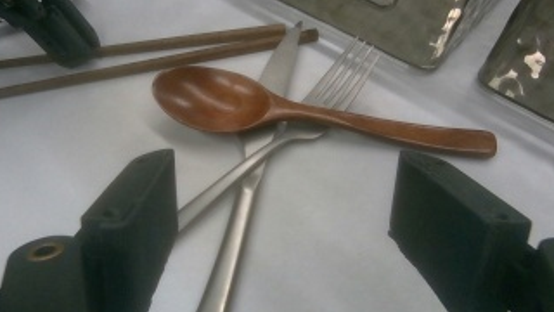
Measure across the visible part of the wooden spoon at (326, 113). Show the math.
True size: about 18.3 cm
Edges: (152, 92), (494, 135)
Apparent size = sqrt((494 - 152)^2 + (135 - 92)^2) = 345 px
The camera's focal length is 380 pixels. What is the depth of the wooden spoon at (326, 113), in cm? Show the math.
Distance from the camera = focal length * true size / apparent size = 380 * 18.3 / 345 = 20.2 cm
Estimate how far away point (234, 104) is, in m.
0.206
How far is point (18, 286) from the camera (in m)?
0.058
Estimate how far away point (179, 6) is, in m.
0.286
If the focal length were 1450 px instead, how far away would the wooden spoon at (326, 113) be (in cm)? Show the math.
Distance from the camera = focal length * true size / apparent size = 1450 * 18.3 / 345 = 76.9 cm
